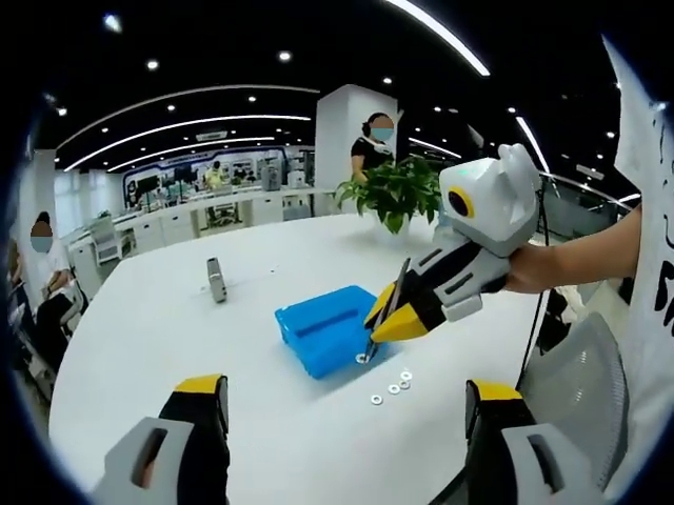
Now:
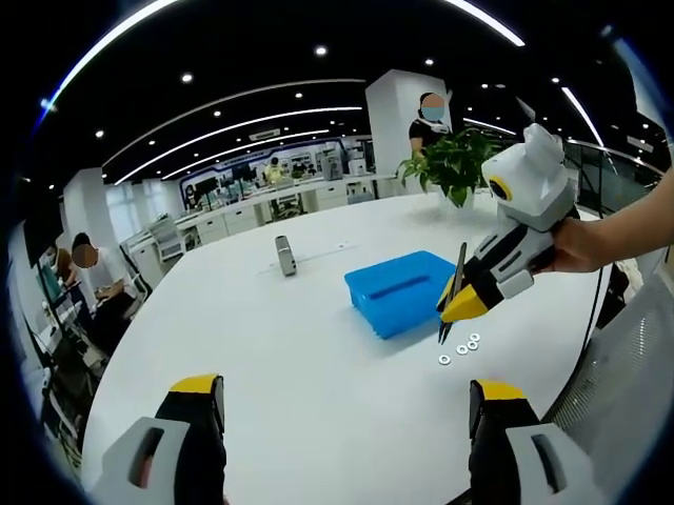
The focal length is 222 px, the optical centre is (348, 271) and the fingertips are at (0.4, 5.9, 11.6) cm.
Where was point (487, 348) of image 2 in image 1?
[419, 388]
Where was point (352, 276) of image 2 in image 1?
[282, 313]
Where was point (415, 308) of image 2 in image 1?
[345, 345]
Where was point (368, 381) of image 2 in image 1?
[302, 422]
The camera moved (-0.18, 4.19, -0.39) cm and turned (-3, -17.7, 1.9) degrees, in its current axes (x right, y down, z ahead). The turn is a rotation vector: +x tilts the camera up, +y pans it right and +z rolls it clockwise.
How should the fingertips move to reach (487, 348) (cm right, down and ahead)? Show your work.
Match in image 1: (419, 388)
Lens distortion: too large to triangulate
Depth ≈ 24.0 cm
Right of the camera ≈ 18.3 cm
Down from the camera ≈ 10.2 cm
From the fingertips = (right, down, depth) - fingertips = (18.3, 10.2, 24.0) - (0.4, 5.9, 11.6) = (17.9, 4.3, 12.4) cm
Is that point where the fingertips would close? no
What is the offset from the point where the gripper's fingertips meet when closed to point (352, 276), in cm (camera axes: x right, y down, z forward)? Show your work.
Match in image 1: (282, 313)
Lens distortion: too large to triangulate
Depth ≈ 36.2 cm
Right of the camera = (x - centre x) · depth / focal length = (352 - 348) · 36.2 / 222 = 0.7 cm
Down from the camera = (y - centre y) · depth / focal length = (276 - 271) · 36.2 / 222 = 0.8 cm
From the fingertips = (right, down, depth) - fingertips = (0.7, 0.8, 36.2) - (0.4, 5.9, 11.6) = (0.3, -5.1, 24.6) cm
Is that point where the fingertips would close? no
